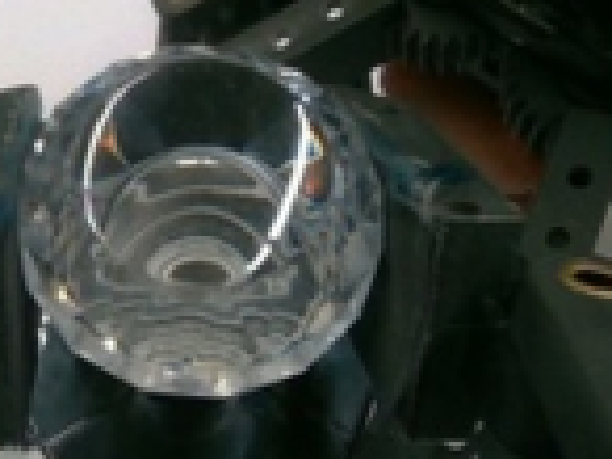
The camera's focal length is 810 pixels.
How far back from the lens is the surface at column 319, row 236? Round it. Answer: approximately 9 centimeters
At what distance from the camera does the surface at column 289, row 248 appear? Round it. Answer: approximately 9 centimeters
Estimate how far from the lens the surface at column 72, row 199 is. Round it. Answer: approximately 9 centimeters
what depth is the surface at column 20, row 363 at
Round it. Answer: approximately 8 centimeters
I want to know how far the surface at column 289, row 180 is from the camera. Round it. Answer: approximately 10 centimeters
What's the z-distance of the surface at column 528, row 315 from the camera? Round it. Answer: approximately 8 centimeters
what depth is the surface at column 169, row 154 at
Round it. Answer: approximately 10 centimeters
